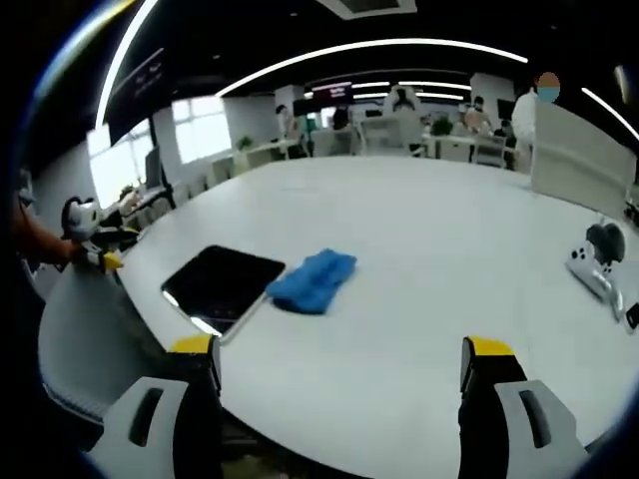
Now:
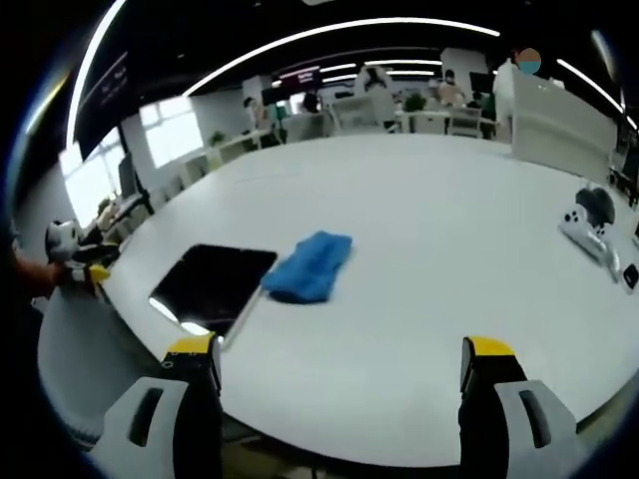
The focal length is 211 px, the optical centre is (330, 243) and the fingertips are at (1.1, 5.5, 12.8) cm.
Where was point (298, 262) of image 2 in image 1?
[302, 275]
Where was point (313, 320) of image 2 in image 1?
[312, 331]
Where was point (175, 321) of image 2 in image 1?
[183, 314]
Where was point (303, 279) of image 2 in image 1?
[305, 292]
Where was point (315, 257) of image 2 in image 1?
[319, 272]
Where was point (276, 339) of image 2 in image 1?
[272, 343]
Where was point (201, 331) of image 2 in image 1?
[206, 328]
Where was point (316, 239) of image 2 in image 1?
[322, 255]
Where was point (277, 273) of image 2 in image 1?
[282, 283]
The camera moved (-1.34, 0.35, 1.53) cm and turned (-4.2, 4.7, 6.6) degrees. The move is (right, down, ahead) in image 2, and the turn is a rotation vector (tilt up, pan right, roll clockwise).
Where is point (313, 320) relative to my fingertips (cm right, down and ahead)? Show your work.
Same point in image 1: (312, 331)
Lens distortion: small
With the camera's turn undone = (312, 331) rotated by (4.2, -4.7, -6.6) degrees = (304, 316)
Disparity in x = 304 - 313 = -9 px, too small to triangulate
Depth by eye ~ 20.7 cm
Right of the camera ~ -1.8 cm
Down from the camera ~ 8.0 cm
Offset = (right, down, depth) - fingertips = (-1.8, 8.0, 20.7) - (1.1, 5.5, 12.8) = (-2.9, 2.5, 7.9) cm
If I closed now, would that point be between the fingertips? no
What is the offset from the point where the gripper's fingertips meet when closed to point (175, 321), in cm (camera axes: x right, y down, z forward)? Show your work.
Same point in image 1: (183, 314)
Lens distortion: too large to triangulate
Depth by eye ~ 21.8 cm
Right of the camera ~ -21.5 cm
Down from the camera ~ 10.9 cm
Offset = (right, down, depth) - fingertips = (-21.5, 10.9, 21.8) - (1.1, 5.5, 12.8) = (-22.6, 5.4, 9.0) cm
If I closed now, would that point be between the fingertips? no
